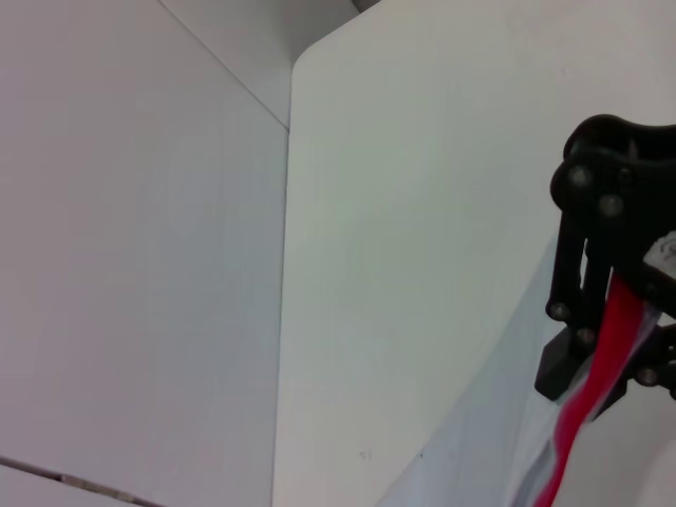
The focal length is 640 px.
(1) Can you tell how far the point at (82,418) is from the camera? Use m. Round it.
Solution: Roughly 0.34 metres.
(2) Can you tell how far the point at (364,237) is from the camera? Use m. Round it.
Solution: Roughly 0.50 metres.
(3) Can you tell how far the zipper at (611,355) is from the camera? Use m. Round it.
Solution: Roughly 0.16 metres.
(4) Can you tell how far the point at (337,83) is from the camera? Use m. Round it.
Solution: Roughly 0.62 metres.
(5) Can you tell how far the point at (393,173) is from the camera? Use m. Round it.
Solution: Roughly 0.51 metres.
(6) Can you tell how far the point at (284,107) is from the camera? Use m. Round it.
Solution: Roughly 0.63 metres.
